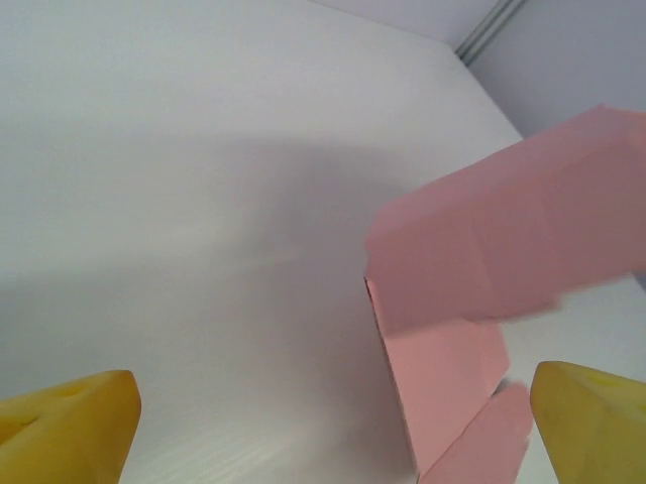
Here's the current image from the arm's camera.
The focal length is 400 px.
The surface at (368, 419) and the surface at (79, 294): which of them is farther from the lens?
The surface at (368, 419).
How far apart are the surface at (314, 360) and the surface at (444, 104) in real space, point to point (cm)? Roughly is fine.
Roughly 49 centimetres.
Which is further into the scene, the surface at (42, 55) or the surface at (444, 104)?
The surface at (444, 104).
